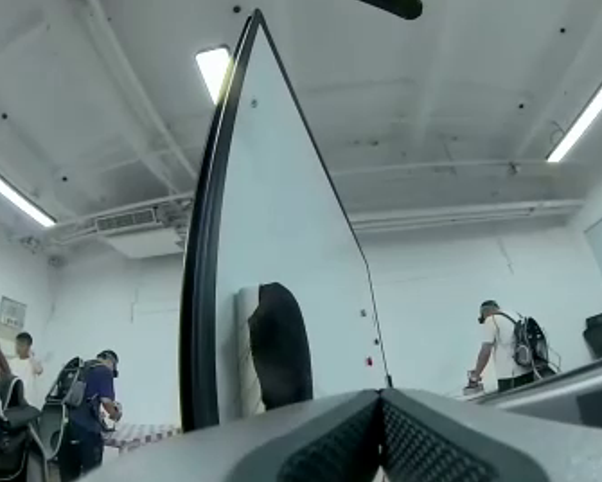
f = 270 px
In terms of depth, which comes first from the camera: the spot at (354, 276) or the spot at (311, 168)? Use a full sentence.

From the camera's viewpoint, the closer of the spot at (354, 276) and the spot at (311, 168) is the spot at (311, 168).

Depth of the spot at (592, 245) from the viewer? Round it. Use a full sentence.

From the viewpoint of this photo, the spot at (592, 245) is 2.44 m away.

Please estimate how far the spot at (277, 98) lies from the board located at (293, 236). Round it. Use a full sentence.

Taking depth into account, the spot at (277, 98) and the board located at (293, 236) are 0.23 m apart.

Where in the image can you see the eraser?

(275, 348)

